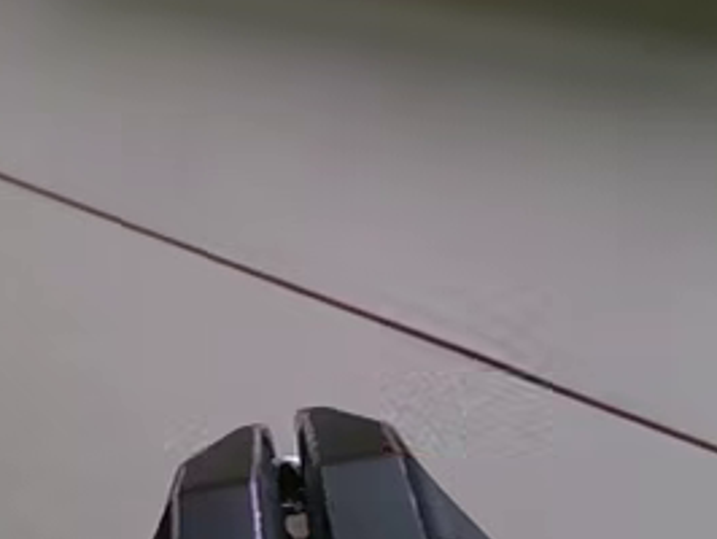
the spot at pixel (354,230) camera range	11 inches.
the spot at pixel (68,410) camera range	9 inches.
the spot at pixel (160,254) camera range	11 inches.
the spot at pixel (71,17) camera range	15 inches.
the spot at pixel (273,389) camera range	10 inches.
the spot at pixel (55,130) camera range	13 inches.
